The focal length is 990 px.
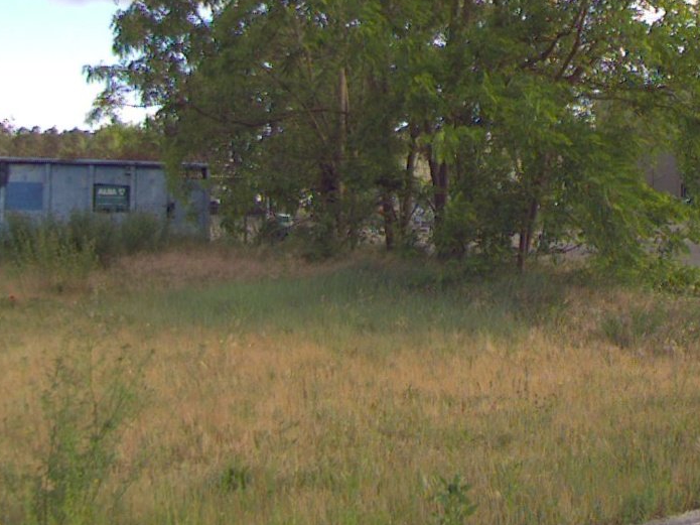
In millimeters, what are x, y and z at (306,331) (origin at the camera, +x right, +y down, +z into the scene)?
(-404, 612, 9470)

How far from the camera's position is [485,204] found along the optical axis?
1229 cm

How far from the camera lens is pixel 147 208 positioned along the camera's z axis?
732 inches

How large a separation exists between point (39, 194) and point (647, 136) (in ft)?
34.4

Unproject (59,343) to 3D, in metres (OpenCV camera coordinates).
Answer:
(-2.53, 0.66, 8.97)

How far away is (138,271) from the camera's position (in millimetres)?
13582

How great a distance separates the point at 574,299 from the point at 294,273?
3.37 metres

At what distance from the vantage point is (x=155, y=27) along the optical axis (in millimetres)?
15152

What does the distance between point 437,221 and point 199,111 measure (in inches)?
184

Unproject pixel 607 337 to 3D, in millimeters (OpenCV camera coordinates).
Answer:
(2445, 676, 9339)

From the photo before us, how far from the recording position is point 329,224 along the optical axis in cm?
1427

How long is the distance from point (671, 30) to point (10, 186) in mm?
11871

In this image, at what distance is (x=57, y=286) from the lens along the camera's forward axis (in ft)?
40.2

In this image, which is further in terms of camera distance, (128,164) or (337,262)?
(128,164)

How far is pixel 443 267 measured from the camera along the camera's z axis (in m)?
11.4

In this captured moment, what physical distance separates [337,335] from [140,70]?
8.01 metres

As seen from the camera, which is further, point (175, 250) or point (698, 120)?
point (175, 250)

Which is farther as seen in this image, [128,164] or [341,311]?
[128,164]

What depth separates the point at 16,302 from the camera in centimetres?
1125

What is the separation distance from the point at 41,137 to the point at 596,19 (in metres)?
10.9

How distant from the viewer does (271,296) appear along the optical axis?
11.0m

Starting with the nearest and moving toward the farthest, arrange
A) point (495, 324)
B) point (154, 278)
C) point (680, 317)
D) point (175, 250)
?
point (680, 317)
point (495, 324)
point (154, 278)
point (175, 250)

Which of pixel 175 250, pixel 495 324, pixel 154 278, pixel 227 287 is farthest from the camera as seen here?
pixel 175 250
